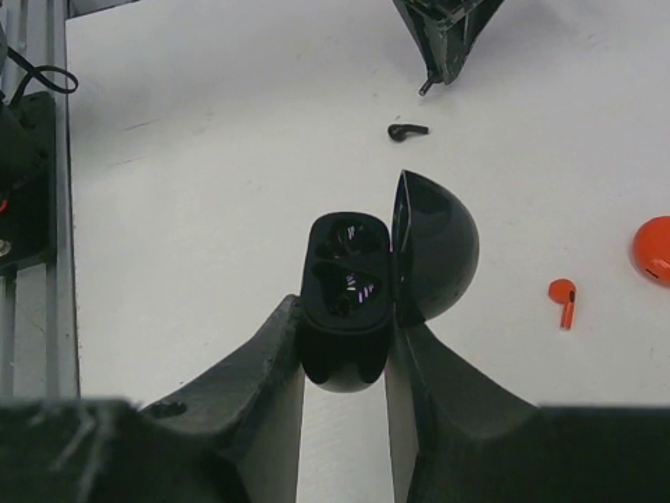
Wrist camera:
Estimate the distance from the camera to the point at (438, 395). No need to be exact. 8 cm.
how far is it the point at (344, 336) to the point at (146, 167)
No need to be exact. 38 cm.
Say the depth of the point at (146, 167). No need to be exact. 45 cm.
